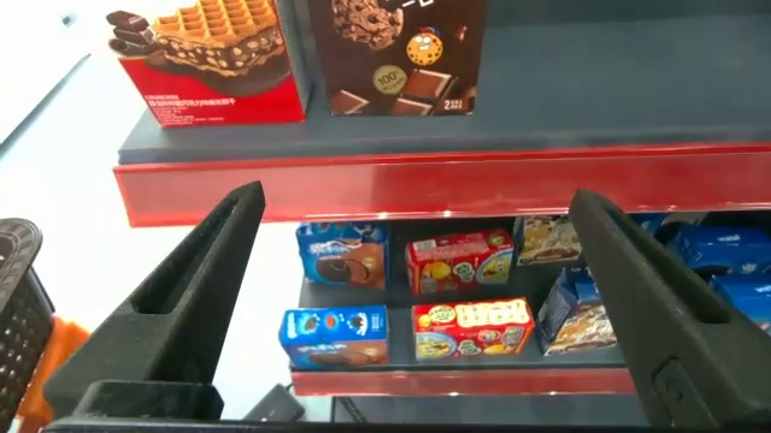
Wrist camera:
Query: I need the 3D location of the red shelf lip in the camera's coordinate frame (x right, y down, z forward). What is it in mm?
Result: (169, -26, 221)
